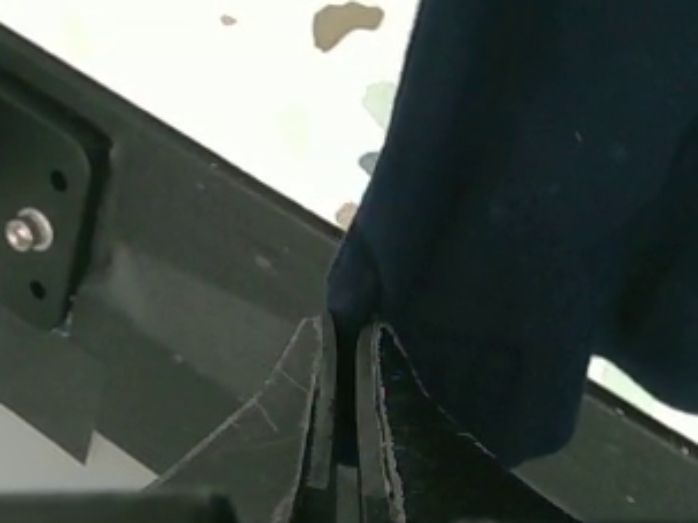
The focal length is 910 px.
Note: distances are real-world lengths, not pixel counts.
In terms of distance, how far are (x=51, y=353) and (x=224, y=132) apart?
0.11 m

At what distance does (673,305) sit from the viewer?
7.34 inches

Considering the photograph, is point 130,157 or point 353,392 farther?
point 130,157

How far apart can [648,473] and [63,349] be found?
0.18m

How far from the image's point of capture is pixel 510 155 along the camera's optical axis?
172 mm

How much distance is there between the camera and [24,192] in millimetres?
264

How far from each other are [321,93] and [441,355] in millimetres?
76

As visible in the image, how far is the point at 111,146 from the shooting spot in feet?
0.83

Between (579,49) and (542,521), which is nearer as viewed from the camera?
(542,521)

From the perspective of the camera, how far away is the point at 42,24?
0.823 feet

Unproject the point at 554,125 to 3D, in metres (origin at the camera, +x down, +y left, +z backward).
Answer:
(-0.026, -0.039, -0.171)

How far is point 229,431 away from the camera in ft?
0.32

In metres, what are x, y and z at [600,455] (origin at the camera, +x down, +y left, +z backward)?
(0.046, -0.059, -0.215)

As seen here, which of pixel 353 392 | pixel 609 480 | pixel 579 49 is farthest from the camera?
pixel 609 480

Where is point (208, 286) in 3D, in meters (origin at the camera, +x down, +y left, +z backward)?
(0.007, 0.039, -0.254)

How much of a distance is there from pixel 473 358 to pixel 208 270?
0.10 m

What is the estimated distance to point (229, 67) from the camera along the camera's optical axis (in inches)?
8.93

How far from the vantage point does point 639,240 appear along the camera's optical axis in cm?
18.3

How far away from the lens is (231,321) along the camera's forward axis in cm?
25.4

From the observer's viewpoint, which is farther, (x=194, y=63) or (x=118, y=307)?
(x=118, y=307)

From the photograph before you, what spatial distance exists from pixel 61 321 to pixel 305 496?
8.60 inches

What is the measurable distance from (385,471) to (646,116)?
0.358ft

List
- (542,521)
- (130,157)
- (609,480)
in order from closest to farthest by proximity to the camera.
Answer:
(542,521), (609,480), (130,157)
